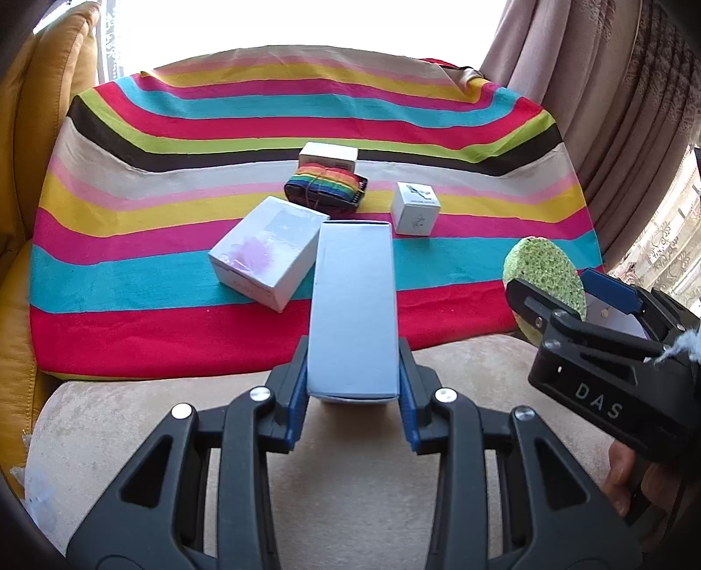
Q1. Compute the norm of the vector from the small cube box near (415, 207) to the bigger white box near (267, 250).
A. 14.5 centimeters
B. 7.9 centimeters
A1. A

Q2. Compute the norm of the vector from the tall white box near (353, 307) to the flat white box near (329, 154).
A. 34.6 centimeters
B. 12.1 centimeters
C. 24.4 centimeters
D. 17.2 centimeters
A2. C

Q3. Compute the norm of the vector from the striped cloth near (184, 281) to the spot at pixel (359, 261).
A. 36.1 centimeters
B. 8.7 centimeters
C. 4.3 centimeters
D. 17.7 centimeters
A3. D

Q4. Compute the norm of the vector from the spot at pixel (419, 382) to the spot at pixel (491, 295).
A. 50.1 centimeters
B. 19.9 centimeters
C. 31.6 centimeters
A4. B

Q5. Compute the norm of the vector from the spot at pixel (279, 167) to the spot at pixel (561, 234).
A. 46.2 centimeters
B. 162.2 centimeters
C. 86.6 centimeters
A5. A

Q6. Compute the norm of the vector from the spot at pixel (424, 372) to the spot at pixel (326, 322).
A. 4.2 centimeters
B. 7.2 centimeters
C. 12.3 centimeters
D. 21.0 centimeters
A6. A

